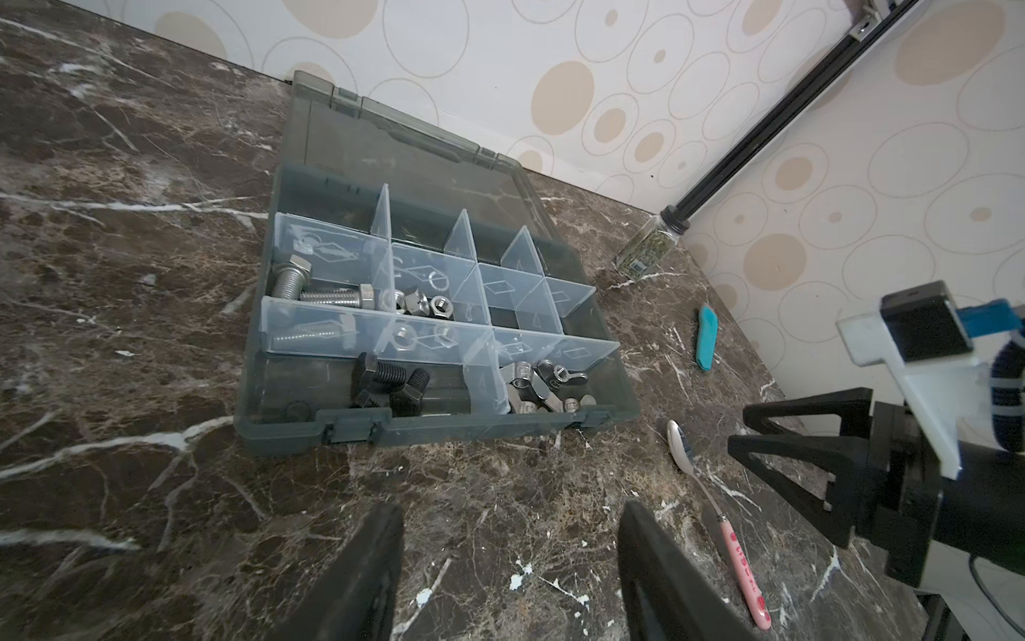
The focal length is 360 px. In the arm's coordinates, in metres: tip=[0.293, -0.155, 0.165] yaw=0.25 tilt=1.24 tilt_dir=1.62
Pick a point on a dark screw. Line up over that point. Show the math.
Dark screw: pixel (371, 370)
Going straight down, the gripper lands at: (360, 595)
Offset right in the picture ≈ -0.027 m (measured parallel to the ground, though from here the point appears right of the landing spot)
Offset up in the picture ≈ 0.113 m
Picture right, in the arm's axes = (cos(yaw), sin(yaw)) = (cos(0.25), sin(0.25)) = (0.969, 0.247)
Picture up, in the arm's axes = (-sin(yaw), cos(yaw)) = (-0.247, 0.969)
Move = offset right · picture right + offset up · picture up = -0.027 · (0.969, 0.247) + 0.113 · (-0.247, 0.969) = (-0.054, 0.103) m
New position = tip + move = (0.293, -0.155) + (-0.054, 0.103) = (0.239, -0.052) m
Length of the move = √((-0.054)² + 0.103²) = 0.116 m
Already lined up (within 0.02 m)? 0.116 ≥ 0.02, so no
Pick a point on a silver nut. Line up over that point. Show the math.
Silver nut: pixel (443, 303)
Going straight down, the gripper lands at: (360, 595)
Offset right in the picture ≈ 0.020 m
Offset up in the picture ≈ 0.205 m
Picture right, in the arm's axes = (cos(yaw), sin(yaw)) = (cos(0.25), sin(0.25)) = (0.969, 0.247)
Picture up, in the arm's axes = (-sin(yaw), cos(yaw)) = (-0.247, 0.969)
Move = offset right · picture right + offset up · picture up = 0.020 · (0.969, 0.247) + 0.205 · (-0.247, 0.969) = (-0.031, 0.204) m
New position = tip + move = (0.293, -0.155) + (-0.031, 0.204) = (0.262, 0.049) m
Length of the move = √((-0.031)² + 0.204²) = 0.206 m
Already lined up (within 0.02 m)? 0.206 ≥ 0.02, so no
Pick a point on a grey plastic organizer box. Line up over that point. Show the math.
Grey plastic organizer box: pixel (400, 208)
Going straight down, the gripper lands at: (360, 595)
Offset right in the picture ≈ -0.040 m (measured parallel to the ground, though from here the point appears right of the landing spot)
Offset up in the picture ≈ 0.262 m
Picture right, in the arm's axes = (cos(yaw), sin(yaw)) = (cos(0.25), sin(0.25)) = (0.969, 0.247)
Picture up, in the arm's axes = (-sin(yaw), cos(yaw)) = (-0.247, 0.969)
Move = offset right · picture right + offset up · picture up = -0.040 · (0.969, 0.247) + 0.262 · (-0.247, 0.969) = (-0.103, 0.244) m
New position = tip + move = (0.293, -0.155) + (-0.103, 0.244) = (0.190, 0.089) m
Length of the move = √((-0.103)² + 0.244²) = 0.265 m
Already lined up (within 0.02 m)? 0.265 ≥ 0.02, so no
